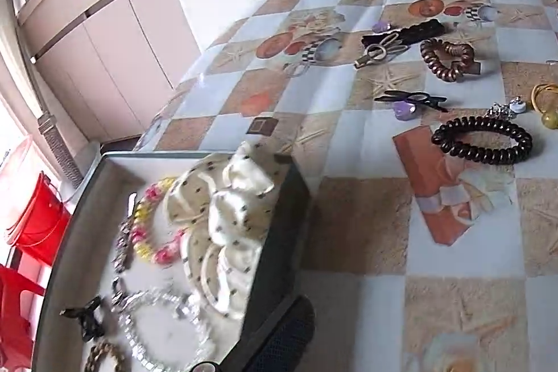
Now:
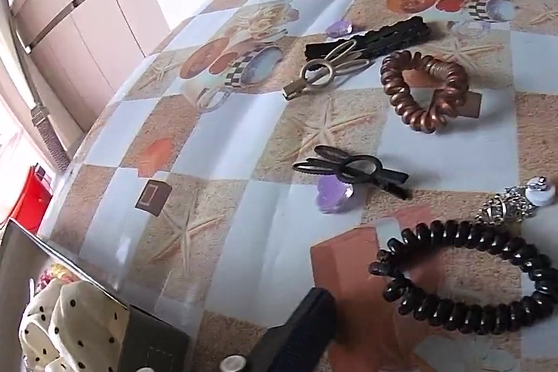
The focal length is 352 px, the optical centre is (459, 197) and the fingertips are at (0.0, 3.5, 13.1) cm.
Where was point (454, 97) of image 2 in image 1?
[468, 60]
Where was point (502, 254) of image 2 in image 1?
[500, 132]
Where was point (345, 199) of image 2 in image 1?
[411, 113]
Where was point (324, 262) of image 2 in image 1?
[402, 143]
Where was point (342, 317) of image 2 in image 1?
[416, 165]
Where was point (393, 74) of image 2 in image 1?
[428, 51]
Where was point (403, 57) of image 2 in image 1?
[432, 42]
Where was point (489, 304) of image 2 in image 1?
[495, 154]
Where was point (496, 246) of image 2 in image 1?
[496, 127]
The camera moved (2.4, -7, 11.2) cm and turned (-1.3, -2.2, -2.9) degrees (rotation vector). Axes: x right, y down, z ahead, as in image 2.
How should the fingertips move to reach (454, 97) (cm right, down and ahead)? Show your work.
In image 1: (468, 60)
Lens distortion: too large to triangulate
Estimated depth: about 15.1 cm
Right of the camera = (x - centre x) * depth / focal length = (454 - 459) * 15.1 / 352 = -0.2 cm
Down from the camera = (y - centre y) * depth / focal length = (97 - 197) * 15.1 / 352 = -4.3 cm
From the fingertips = (right, down, depth) - fingertips = (-0.2, -4.3, 15.1) - (0.0, 3.5, 13.1) = (-0.2, -7.8, 2.0) cm
Is that point where the fingertips would close? no
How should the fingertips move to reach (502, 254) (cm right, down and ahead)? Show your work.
In image 1: (500, 132)
Lens distortion: small
Without the rotation = (500, 132) rotated by (1.3, 2.2, 2.9) degrees = (517, 126)
Shift in y = 126 - 254 = -128 px
Pixels from centre = 126 - 197 = -71 px
Depth = (focal length * move down - pixels from centre * move ahead) / shift = (352 * (-7) - (-71) * 11.2) / (-128) = (-2464 - (-795.2)) / (-128) = -1668.8 / (-128) = 13.0 cm
Right of the camera = (x - centre x) * depth / focal length = (502 - 459) * 13.0 / 352 = 1.6 cm
Down from the camera = (y - centre y) * depth / focal length = (254 - 197) * 13.0 / 352 = 2.1 cm
From the fingertips = (right, down, depth) - fingertips = (1.6, 2.1, 13.0) - (0.0, 3.5, 13.1) = (1.6, -1.4, -0.1) cm
Is that point where the fingertips would close? maybe
